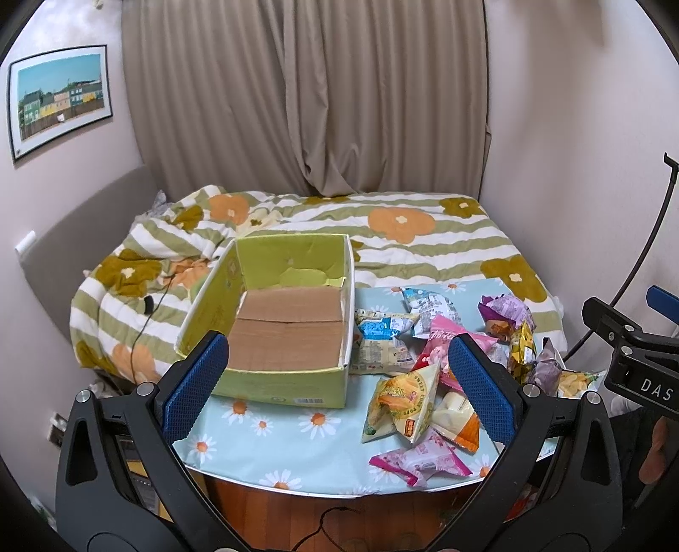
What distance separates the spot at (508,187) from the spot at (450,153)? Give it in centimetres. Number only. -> 43.3
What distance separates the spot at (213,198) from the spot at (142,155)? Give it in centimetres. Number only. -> 69.5
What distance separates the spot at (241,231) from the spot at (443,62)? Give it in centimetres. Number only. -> 140.8
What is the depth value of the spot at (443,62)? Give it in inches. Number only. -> 41.5
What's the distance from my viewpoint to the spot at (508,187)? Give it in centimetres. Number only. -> 112.1
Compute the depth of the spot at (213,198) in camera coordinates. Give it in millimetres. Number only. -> 1251
